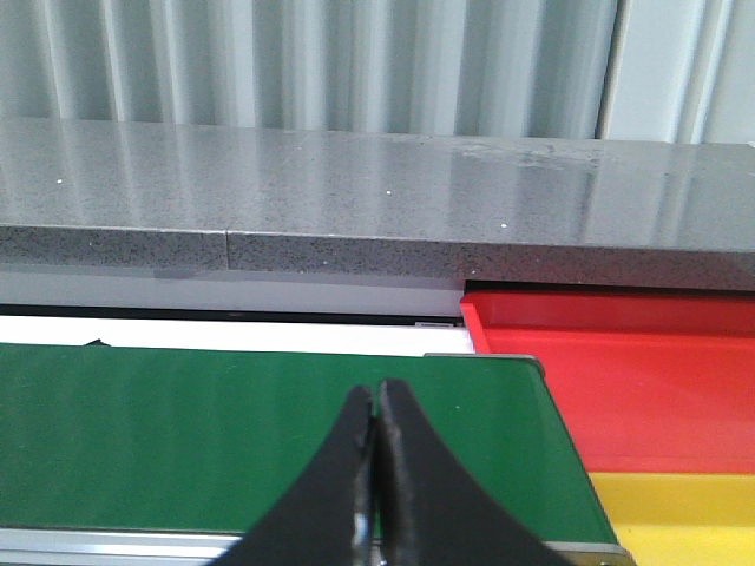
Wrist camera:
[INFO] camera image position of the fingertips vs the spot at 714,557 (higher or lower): higher
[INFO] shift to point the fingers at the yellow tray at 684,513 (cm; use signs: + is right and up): (+17.7, -18.2)
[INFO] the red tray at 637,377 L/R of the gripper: right
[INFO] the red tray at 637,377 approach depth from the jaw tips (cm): 33.0
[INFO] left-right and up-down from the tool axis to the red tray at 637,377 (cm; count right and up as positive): (+21.5, -18.6)
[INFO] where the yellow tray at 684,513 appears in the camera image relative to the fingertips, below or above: below
